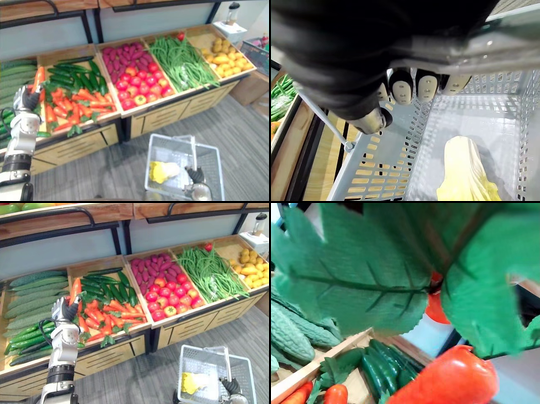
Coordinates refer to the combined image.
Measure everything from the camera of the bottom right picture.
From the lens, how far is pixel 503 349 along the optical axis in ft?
0.22

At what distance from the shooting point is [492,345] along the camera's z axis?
6.7cm

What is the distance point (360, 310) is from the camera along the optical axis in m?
0.07

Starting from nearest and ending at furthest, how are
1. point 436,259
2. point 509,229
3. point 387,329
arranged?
point 509,229 < point 436,259 < point 387,329

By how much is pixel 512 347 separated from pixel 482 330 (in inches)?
0.65

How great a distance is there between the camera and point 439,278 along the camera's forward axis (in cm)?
6.6

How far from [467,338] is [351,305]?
2.79 inches

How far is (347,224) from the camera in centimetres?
4.2

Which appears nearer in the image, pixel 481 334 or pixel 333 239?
pixel 333 239

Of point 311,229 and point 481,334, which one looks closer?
point 311,229

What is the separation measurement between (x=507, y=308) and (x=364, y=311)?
0.222ft

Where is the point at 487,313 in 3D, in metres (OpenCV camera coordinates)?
(0.034, 0.003, 0.055)

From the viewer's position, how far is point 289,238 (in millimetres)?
47

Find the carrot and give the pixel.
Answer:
[452, 379]

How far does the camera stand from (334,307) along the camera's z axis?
6.9cm

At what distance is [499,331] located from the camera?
58 millimetres

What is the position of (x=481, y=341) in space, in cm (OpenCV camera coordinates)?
(4.0, 1.9, 7.0)
